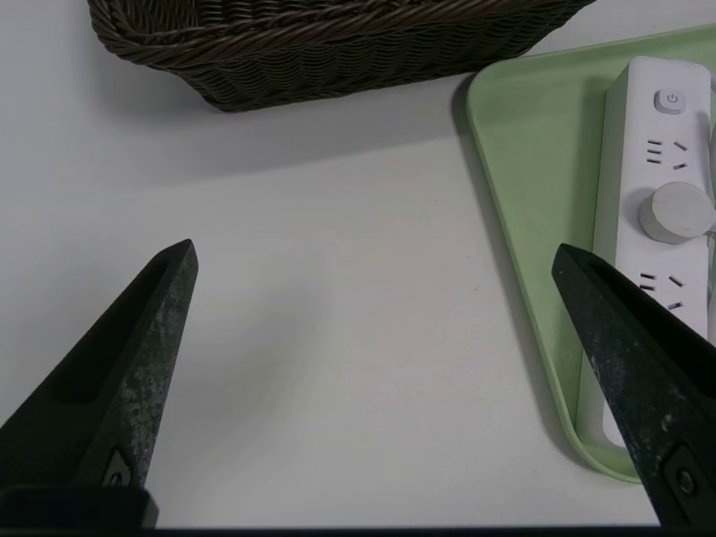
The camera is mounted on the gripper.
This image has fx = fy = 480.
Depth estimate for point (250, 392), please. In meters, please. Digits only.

0.272

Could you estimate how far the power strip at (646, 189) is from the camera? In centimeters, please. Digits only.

27.5

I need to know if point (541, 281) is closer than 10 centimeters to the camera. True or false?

false

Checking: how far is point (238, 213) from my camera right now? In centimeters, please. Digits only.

30.9

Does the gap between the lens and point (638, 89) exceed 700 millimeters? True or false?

false

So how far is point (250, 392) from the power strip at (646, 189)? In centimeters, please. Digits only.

25.1

